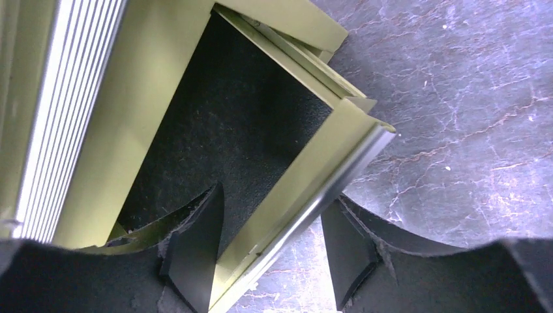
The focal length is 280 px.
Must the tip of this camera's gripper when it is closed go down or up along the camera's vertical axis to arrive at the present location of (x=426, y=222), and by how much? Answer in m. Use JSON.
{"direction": "down", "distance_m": 0.019}

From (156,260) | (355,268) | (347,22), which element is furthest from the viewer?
(347,22)

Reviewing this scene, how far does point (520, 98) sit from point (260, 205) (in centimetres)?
12.7

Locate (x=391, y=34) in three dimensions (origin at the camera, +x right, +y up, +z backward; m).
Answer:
(0.062, 0.066, -0.149)

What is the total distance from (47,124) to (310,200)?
8.4 cm

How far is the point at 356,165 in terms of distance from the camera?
9.5cm

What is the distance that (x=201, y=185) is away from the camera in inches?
5.95

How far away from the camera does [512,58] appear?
0.413ft

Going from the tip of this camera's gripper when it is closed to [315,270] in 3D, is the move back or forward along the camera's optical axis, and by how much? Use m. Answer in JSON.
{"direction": "forward", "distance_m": 0.044}

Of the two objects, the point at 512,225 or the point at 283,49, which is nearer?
the point at 283,49

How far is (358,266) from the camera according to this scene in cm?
8.3

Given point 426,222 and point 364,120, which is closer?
point 364,120

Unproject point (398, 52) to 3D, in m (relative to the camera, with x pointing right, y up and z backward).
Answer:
(0.066, 0.056, -0.149)

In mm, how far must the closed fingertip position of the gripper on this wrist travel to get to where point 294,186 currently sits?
48

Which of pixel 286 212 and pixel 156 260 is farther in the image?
pixel 286 212

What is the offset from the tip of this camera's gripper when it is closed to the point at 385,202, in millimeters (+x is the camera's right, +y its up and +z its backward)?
(66, -9, -14)

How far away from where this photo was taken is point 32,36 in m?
0.063

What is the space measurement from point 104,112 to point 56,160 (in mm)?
20

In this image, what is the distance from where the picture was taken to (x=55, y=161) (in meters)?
0.087

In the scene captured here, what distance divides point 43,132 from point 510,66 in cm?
18.2

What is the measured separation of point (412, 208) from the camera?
15.6 cm

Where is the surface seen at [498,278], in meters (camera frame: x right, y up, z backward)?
(0.029, -0.015, -0.036)

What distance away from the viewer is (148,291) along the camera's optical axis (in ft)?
0.199

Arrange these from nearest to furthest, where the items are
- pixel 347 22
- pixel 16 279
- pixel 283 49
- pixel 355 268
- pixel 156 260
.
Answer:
1. pixel 16 279
2. pixel 156 260
3. pixel 355 268
4. pixel 283 49
5. pixel 347 22

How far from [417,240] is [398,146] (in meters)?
0.092

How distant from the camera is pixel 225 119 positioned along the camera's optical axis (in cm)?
13.3

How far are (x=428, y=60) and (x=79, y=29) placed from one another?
147 millimetres
